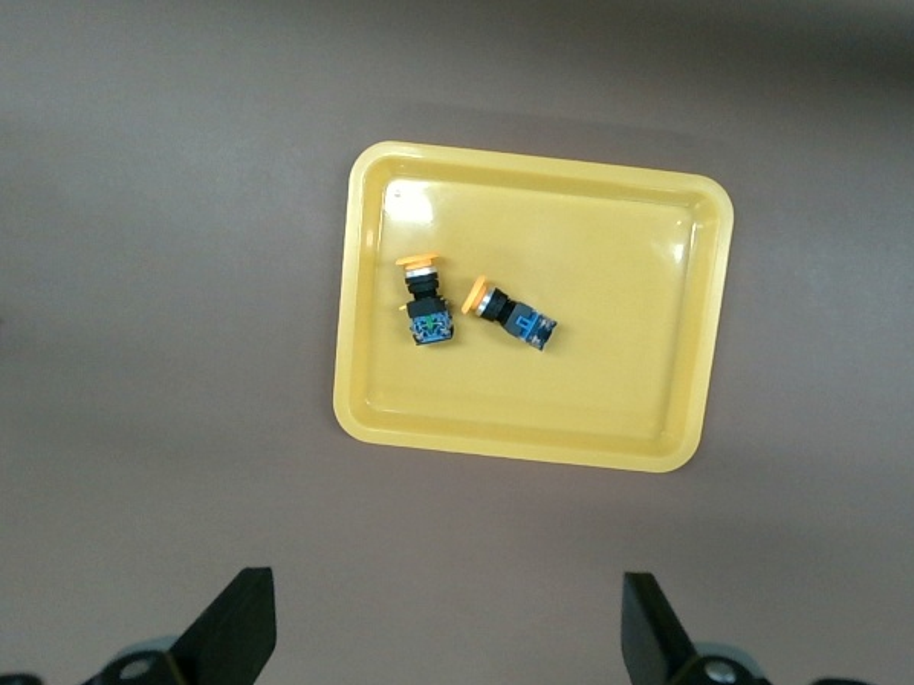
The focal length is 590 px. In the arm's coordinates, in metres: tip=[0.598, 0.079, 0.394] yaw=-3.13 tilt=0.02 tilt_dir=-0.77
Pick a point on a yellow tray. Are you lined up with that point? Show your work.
Yellow tray: at (612, 306)
Where the gripper would land: (484, 390)
Offset right in the image ≈ 0.119 m
Offset up in the image ≈ 0.078 m
Image right, in the arm's axes = (cos(yaw), sin(yaw)) = (cos(-3.13), sin(-3.13)) = (-1.000, -0.012)
Image up, in the arm's axes = (-sin(yaw), cos(yaw)) = (0.012, -1.000)
Move = offset right × image right + offset up × image up = 0.119 × (-1.000, -0.012) + 0.078 × (0.012, -1.000) = (-0.118, -0.079) m
New position = tip + move = (0.598, 0.079) + (-0.118, -0.079) = (0.480, 0.000) m
Length of the move = √((-0.118)² + (-0.079)²) = 0.142 m
Lined up (within 0.02 m)? 0.142 ≥ 0.02, so no
